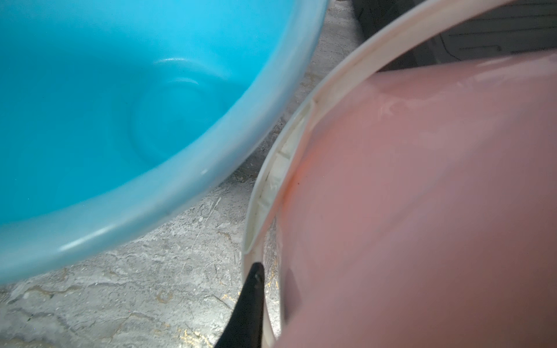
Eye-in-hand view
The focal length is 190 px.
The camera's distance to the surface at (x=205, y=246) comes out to 21.0 cm.
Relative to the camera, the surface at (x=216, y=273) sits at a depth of 20.7 cm.
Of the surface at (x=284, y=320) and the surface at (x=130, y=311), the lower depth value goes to the surface at (x=284, y=320).
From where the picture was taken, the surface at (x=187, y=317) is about 19.6 cm away.
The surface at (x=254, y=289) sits 7.7 cm from the camera.
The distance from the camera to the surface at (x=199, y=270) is 20.5 cm.
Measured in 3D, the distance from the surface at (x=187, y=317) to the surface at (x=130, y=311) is 5.4 cm.
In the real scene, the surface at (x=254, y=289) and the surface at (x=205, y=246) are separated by 15.3 cm, point to point.
